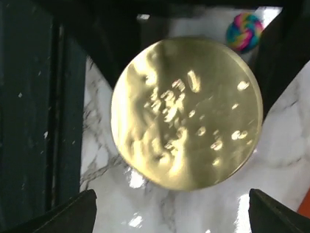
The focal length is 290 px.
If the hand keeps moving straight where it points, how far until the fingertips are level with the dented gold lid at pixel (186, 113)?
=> 0.036 meters
